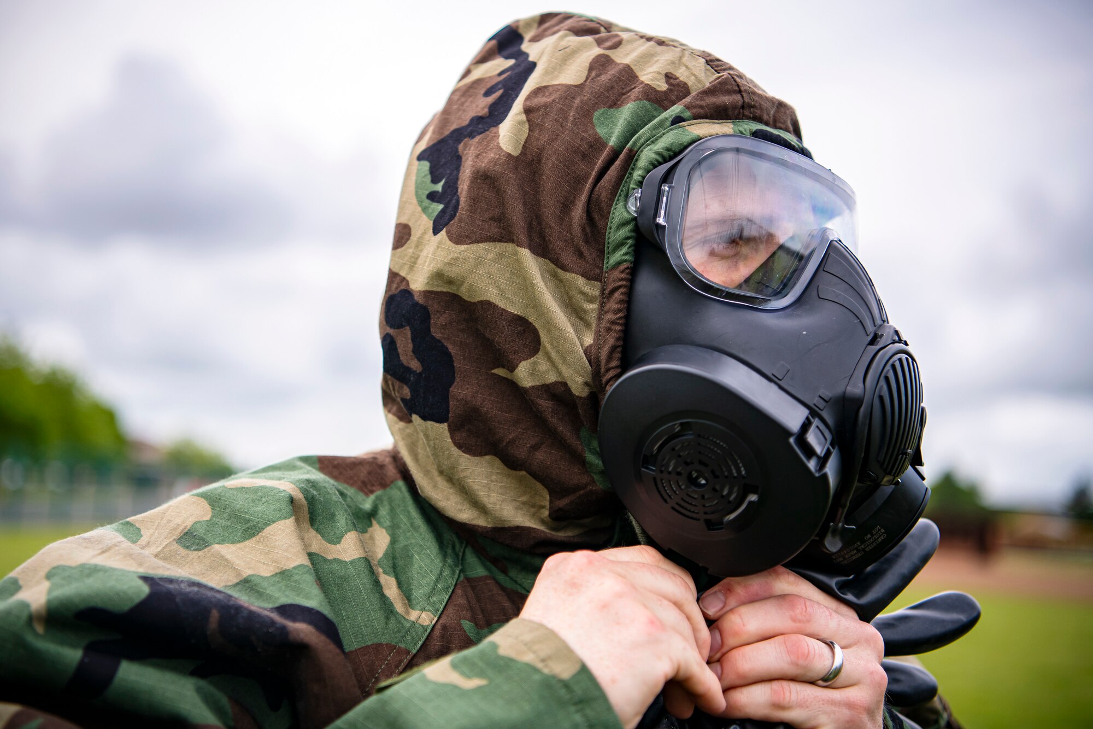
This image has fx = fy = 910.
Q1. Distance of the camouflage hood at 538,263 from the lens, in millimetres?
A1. 479

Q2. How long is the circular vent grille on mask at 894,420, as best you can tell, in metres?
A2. 0.058

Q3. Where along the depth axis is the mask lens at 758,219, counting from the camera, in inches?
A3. 17.6

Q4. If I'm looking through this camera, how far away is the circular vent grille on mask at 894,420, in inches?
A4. 15.6

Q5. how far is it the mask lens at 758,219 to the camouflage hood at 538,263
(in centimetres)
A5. 11.5

